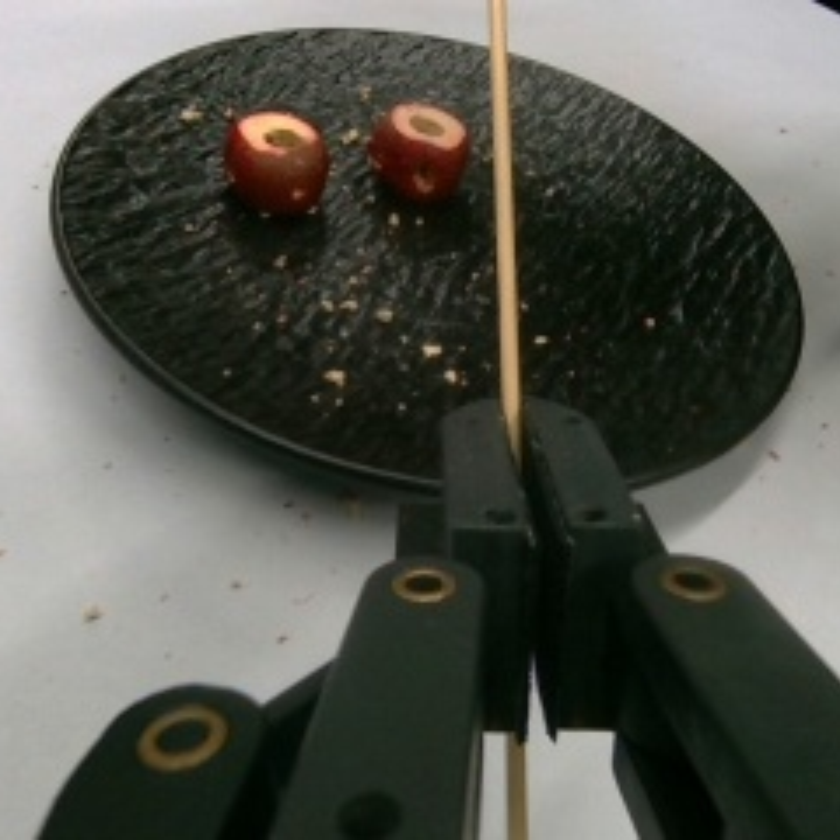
To shove the black plate at (253, 306) toward the middle of the image, which side of it do you press on, right or left? Answer: left
Which side of the black plate at (253, 306) do I nudge, right or left, so it ends up farther from the middle of the image? Answer: right
